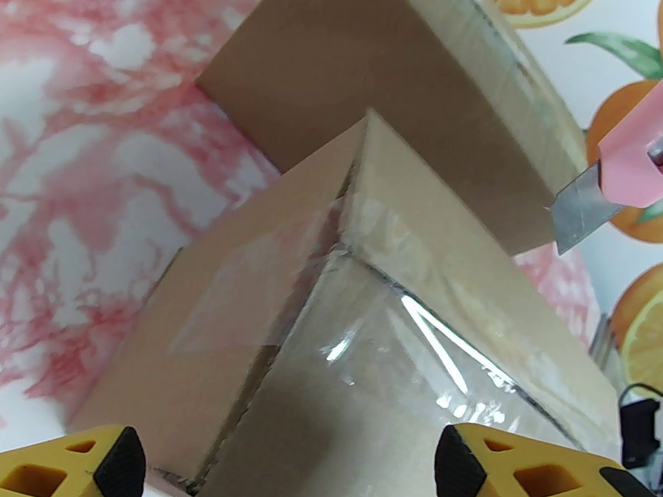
1. To separate the dull metal blade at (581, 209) from the gripper, is it good advice to move the dull metal blade toward the camera image's left?
No.
2. To hide the dull metal blade, which half of the photo should you cover, the right or left?
Right.
